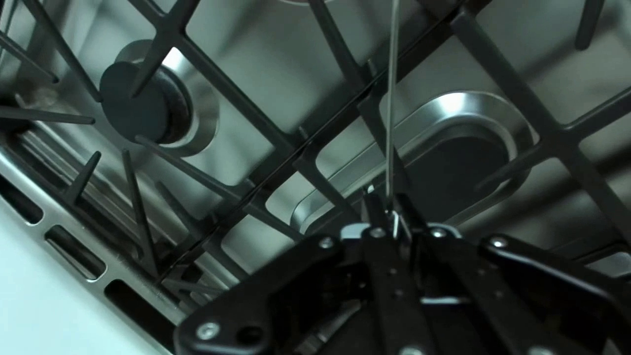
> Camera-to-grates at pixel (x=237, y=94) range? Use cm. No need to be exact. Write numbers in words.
Twenty-seven centimetres
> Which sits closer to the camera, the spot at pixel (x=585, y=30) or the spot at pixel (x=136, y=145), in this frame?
The spot at pixel (x=585, y=30)
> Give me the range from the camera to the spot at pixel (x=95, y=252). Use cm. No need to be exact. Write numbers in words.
Forty centimetres
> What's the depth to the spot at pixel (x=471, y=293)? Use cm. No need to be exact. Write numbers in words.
Nine centimetres
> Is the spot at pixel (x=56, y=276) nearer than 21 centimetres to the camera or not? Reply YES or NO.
NO
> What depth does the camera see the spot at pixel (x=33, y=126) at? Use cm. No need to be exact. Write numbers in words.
Forty-one centimetres
